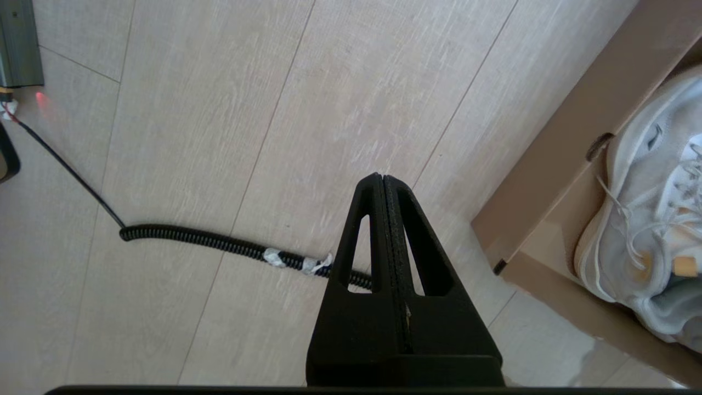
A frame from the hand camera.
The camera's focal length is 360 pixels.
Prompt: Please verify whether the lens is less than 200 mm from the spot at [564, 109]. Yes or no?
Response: No

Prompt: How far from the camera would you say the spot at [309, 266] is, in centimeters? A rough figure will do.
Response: 45

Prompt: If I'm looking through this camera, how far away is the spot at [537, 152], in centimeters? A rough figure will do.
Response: 37

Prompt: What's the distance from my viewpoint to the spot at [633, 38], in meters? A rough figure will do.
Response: 0.31

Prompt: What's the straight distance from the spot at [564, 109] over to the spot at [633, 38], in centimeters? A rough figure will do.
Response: 8

